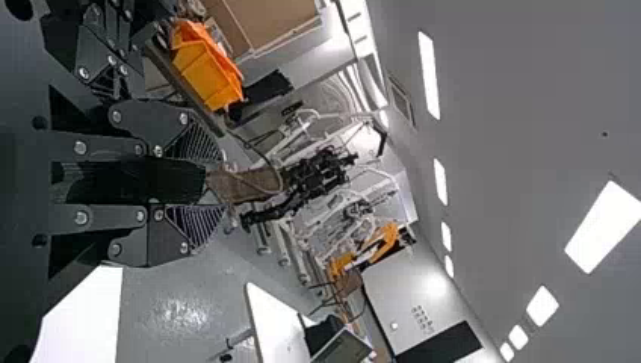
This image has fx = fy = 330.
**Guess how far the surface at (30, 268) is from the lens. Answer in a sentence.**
I'd estimate 8 centimetres.

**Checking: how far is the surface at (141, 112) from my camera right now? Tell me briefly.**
13 centimetres, roughly.

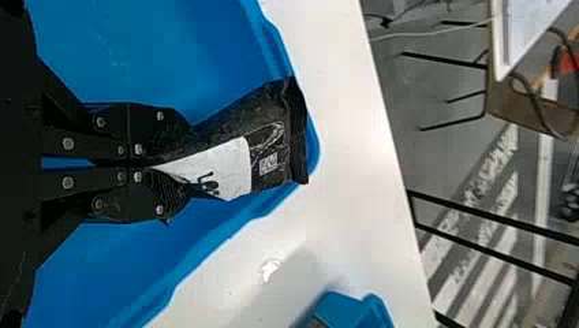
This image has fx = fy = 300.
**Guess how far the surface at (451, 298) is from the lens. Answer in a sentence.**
I'd estimate 302 centimetres.

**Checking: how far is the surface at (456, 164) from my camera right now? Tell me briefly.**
250 centimetres, roughly.

